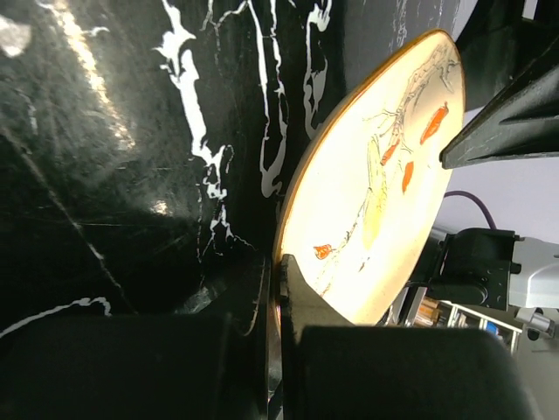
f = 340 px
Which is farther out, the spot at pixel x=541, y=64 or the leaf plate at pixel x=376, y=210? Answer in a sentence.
In this photo, of the spot at pixel x=541, y=64 and the leaf plate at pixel x=376, y=210, the more distant one is the leaf plate at pixel x=376, y=210.
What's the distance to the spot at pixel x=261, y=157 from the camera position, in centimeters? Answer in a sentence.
From the viewpoint of this photo, the spot at pixel x=261, y=157 is 13.5 centimeters away.
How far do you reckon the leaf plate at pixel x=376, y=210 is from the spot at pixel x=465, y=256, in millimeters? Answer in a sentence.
The estimated distance from the spot at pixel x=465, y=256 to the leaf plate at pixel x=376, y=210 is 210 millimeters.
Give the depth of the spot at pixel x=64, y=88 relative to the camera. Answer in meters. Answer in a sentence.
The spot at pixel x=64, y=88 has a depth from the camera of 0.065 meters.
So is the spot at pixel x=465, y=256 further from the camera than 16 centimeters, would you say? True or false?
True.
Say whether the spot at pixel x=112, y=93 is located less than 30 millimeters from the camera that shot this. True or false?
False.
